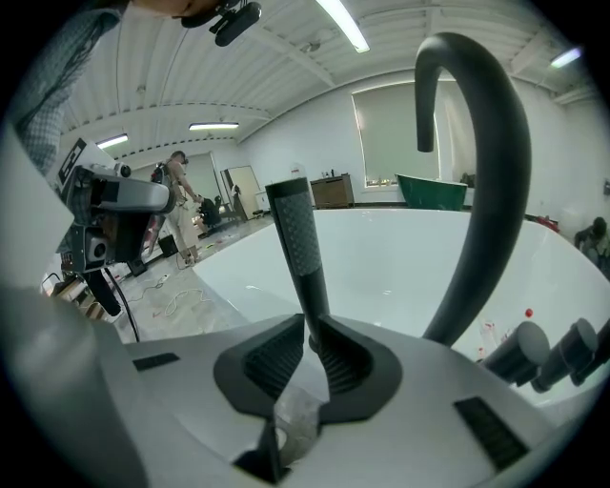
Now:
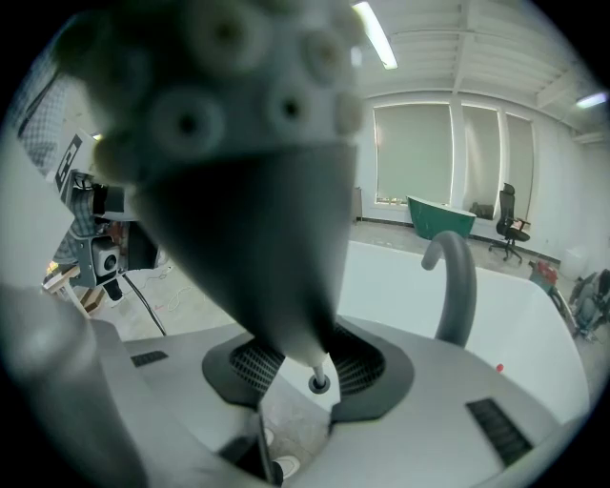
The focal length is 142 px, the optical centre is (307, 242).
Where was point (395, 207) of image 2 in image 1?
[385, 188]
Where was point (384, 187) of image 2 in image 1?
[372, 169]
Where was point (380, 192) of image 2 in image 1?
[369, 175]
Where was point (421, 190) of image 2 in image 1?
[410, 167]
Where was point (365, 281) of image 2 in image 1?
[365, 249]
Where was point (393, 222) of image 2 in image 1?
[386, 203]
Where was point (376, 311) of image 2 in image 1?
[383, 280]
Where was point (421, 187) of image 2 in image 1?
[409, 165]
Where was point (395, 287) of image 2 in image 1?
[398, 249]
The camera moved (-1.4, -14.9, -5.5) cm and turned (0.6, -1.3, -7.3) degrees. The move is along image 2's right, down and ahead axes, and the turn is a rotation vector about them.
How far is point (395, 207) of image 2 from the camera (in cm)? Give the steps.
Same point in image 1: (385, 188)
Lens distortion: too large to triangulate
Depth: about 289.2 cm
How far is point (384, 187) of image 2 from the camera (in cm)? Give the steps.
Same point in image 1: (372, 169)
Lens distortion: too large to triangulate
Depth: about 299.1 cm
